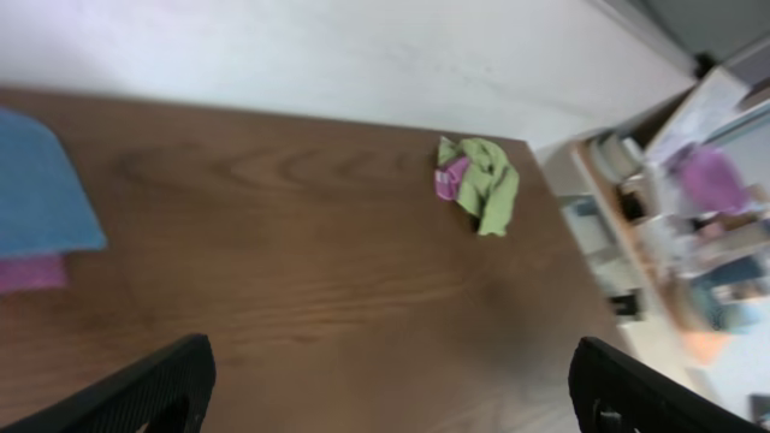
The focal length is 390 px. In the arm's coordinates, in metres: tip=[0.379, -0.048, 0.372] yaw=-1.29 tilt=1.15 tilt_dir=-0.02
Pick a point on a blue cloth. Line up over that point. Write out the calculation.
Blue cloth: at (49, 224)
Where the gripper would land: below the image
Offset right in the image ≈ -0.146 m
Offset up in the image ≈ 0.164 m
Image right, in the arm's axes = (cos(yaw), sin(yaw)) = (cos(-1.29), sin(-1.29)) = (0.277, -0.961)
Image up, in the arm's axes = (-sin(yaw), cos(yaw)) = (0.961, 0.277)
Move = offset right × image right + offset up × image up = -0.146 × (0.277, -0.961) + 0.164 × (0.961, 0.277) = (0.117, 0.186) m
Goal = tip + move = (0.379, -0.048) + (0.117, 0.186) = (0.496, 0.138) m
Distance to move = √(0.117² + 0.186²) = 0.220 m
Lined up before the move (within 0.02 m)? 0.220 ≥ 0.02, so no
